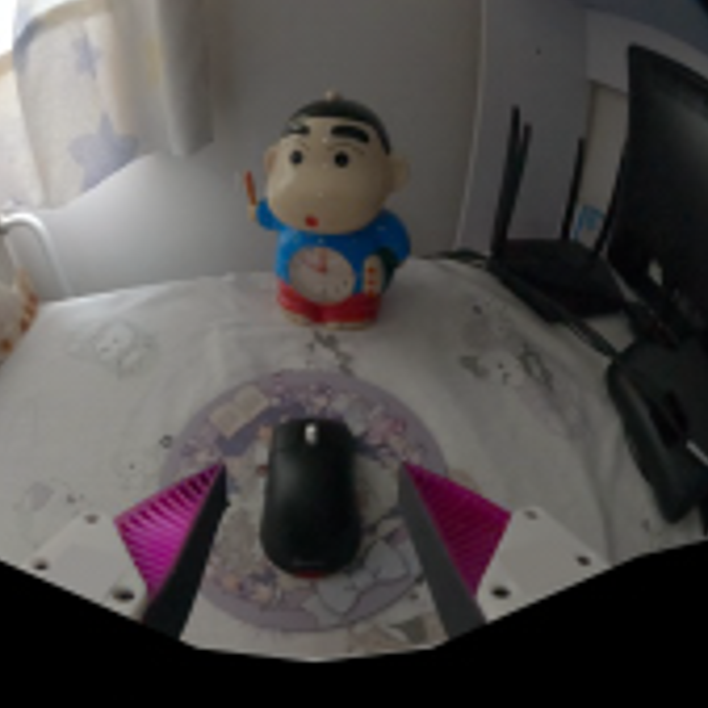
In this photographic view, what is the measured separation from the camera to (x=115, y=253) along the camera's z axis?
1.957ft

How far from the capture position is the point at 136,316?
37.7 cm

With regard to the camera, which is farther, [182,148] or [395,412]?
[182,148]

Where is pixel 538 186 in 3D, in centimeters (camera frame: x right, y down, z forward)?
(38.3, -32.6, 61.4)

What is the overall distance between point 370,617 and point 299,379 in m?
0.216

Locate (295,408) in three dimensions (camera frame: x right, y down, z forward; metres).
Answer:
(-0.049, 0.047, 0.310)

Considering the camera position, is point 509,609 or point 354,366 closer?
point 509,609

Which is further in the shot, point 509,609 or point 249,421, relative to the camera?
point 249,421

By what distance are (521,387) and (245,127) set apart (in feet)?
1.817

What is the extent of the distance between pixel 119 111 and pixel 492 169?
25.65 inches

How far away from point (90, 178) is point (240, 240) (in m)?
0.315

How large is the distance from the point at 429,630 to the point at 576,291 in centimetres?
42.6

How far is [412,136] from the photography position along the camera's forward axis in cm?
55.8

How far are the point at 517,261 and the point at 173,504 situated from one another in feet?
1.545

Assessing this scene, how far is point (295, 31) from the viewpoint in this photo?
0.393m

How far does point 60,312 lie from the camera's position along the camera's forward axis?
370mm

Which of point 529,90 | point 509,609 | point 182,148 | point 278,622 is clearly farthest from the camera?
point 529,90

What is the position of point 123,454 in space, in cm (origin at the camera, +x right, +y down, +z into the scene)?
(-19.2, 9.0, 25.9)

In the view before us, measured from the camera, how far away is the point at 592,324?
1.402 feet

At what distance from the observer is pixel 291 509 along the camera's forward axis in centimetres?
21.6

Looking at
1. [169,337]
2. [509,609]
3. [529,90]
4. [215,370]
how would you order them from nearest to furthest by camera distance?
[509,609] < [215,370] < [169,337] < [529,90]

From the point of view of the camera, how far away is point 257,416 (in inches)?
11.84

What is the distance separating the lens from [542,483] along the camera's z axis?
270 mm
